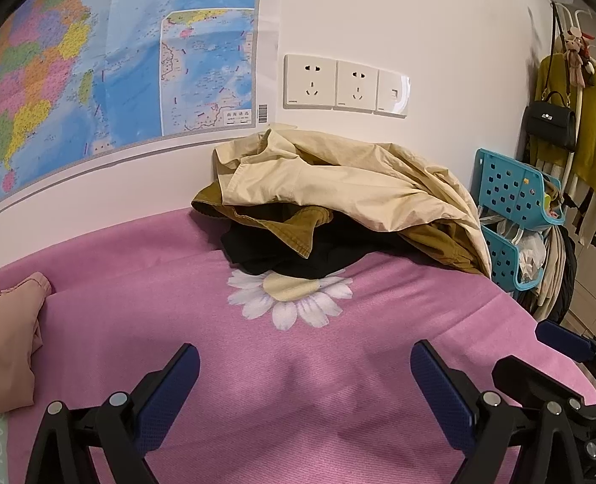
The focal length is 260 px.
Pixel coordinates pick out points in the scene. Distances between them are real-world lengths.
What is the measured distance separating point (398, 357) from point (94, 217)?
17.53 inches

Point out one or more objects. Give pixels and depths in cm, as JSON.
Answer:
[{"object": "pink bed cover", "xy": [142, 285], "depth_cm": 29.8}, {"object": "olive-brown garment", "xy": [286, 227], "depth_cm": 26.0}, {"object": "blue basket rack", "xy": [514, 207], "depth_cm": 51.3}, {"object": "cream jacket", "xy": [345, 179], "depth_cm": 29.1}, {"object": "black garment", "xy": [286, 259], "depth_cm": 32.6}, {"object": "printed daisy", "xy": [289, 295], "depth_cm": 29.5}]

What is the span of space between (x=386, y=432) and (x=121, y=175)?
1.427ft

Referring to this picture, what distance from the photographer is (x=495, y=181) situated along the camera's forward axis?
0.549m

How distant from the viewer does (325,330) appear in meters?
0.250

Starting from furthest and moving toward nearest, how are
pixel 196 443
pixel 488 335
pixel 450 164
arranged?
pixel 450 164 > pixel 488 335 > pixel 196 443

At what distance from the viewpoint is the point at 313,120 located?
39.4cm

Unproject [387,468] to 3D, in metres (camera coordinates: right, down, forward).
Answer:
(0.060, 0.150, 0.118)

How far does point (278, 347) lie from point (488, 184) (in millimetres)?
698

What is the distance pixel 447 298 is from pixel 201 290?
300 mm

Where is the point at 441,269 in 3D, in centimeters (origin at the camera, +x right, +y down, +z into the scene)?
(20.6, 3.7, 33.3)

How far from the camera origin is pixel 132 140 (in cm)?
29.6

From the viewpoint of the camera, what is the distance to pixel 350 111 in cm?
40.7

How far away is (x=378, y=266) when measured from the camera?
345 mm

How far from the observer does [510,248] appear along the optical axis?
51.0 cm

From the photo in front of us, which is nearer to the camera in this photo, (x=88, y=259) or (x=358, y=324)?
(x=358, y=324)

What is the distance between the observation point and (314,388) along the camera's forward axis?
0.189 m
